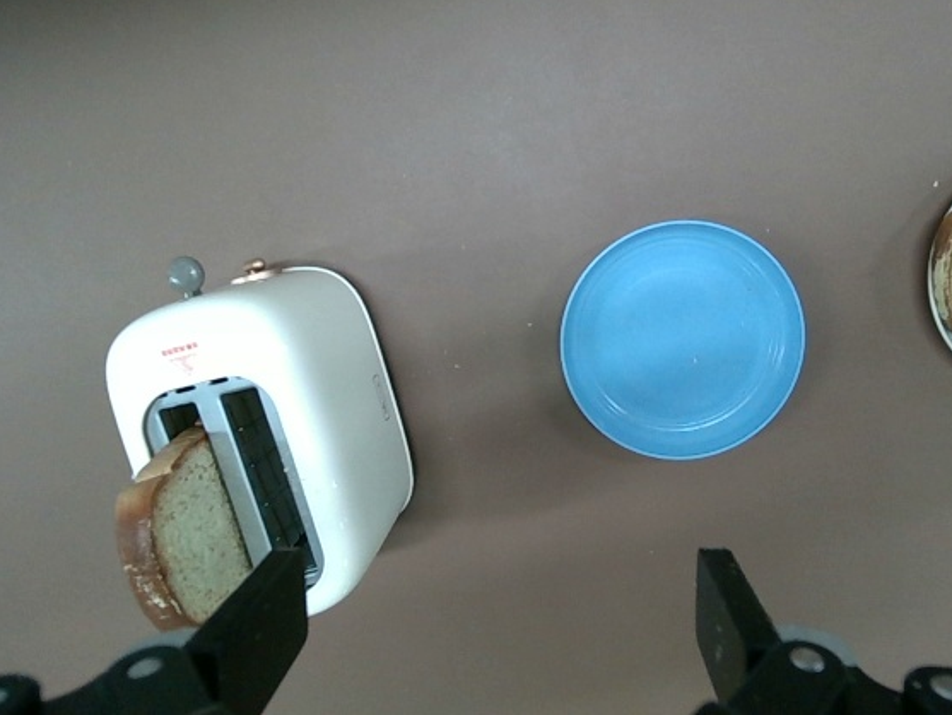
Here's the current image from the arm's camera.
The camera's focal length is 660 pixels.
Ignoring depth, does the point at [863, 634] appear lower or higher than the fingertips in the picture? The point at [863, 634] is lower in the picture.
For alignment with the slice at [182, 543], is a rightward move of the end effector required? No
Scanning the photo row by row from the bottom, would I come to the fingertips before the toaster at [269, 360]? Yes.
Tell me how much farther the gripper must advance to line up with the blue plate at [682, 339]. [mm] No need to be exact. About 394 mm.
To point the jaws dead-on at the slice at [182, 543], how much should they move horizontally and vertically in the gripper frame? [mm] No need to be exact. Go 198 mm to the left and 89 mm down.
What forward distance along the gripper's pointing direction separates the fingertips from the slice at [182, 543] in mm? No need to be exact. 205 mm or so.
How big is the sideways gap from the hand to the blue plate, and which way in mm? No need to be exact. Best guess: 125 mm to the right.
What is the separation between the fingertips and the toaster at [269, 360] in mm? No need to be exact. About 294 mm straight-line.
